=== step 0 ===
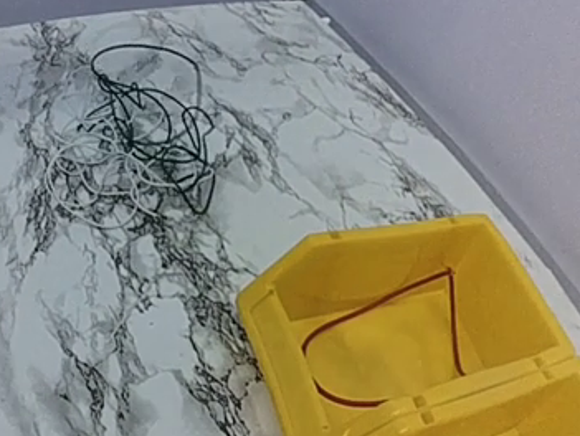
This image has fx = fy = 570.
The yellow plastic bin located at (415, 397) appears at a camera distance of 274mm.
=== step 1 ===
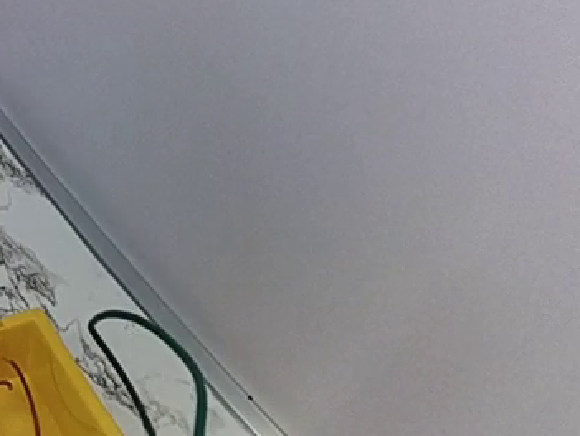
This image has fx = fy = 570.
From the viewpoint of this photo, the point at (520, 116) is 292mm away.
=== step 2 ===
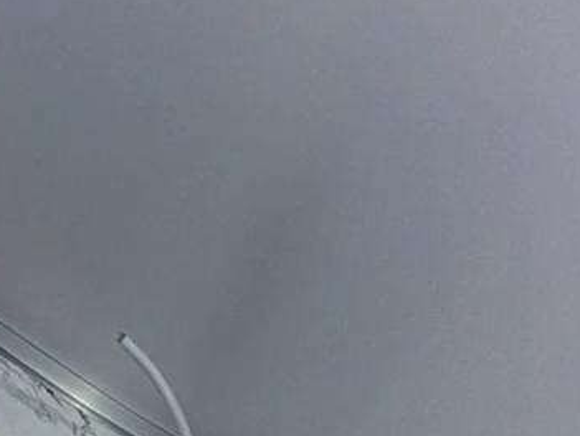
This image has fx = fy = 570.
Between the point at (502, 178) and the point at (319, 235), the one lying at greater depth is the point at (319, 235).
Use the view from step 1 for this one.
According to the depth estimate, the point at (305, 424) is 461mm from the camera.
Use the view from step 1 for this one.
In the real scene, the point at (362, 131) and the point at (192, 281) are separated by 222mm, point to point.
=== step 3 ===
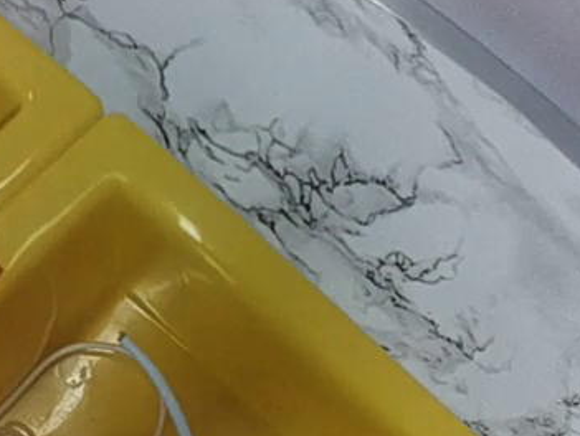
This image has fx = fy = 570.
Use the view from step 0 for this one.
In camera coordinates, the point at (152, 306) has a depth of 372mm.
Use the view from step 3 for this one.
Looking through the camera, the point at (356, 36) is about 208mm away.
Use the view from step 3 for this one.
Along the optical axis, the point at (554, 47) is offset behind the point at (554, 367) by 34mm.
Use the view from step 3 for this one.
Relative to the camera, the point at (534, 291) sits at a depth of 195mm.
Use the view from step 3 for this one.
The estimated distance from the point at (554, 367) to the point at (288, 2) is 166mm.
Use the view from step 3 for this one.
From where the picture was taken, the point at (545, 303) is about 196mm away.
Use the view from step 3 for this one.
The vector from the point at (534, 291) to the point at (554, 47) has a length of 106mm.
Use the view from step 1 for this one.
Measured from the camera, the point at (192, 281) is 494mm away.
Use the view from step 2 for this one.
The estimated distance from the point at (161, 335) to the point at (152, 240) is 89mm.
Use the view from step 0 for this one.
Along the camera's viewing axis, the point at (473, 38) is 553mm out.
